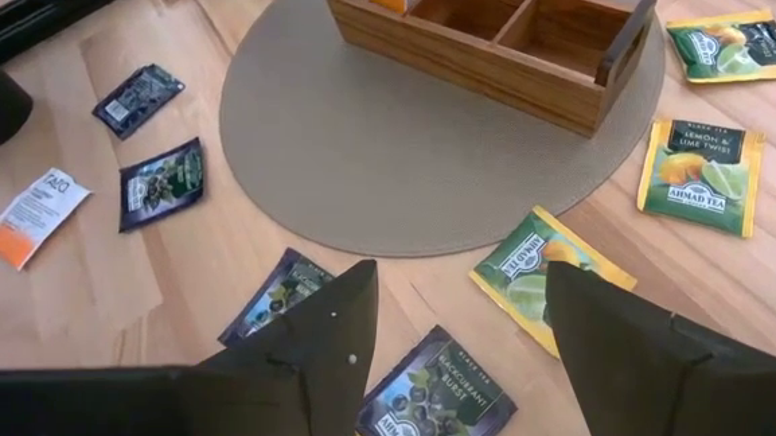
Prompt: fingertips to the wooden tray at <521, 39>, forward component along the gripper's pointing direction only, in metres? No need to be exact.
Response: 0.26 metres

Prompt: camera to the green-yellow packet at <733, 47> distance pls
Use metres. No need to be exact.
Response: 0.32 metres

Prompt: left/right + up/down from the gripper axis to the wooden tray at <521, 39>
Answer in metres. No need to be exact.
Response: right: 0.06 metres and up: 0.06 metres

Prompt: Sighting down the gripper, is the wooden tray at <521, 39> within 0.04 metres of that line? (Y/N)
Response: N

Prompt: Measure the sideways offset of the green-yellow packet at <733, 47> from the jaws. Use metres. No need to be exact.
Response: right: 0.21 metres

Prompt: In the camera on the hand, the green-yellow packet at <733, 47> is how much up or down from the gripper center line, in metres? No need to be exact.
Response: up: 0.05 metres

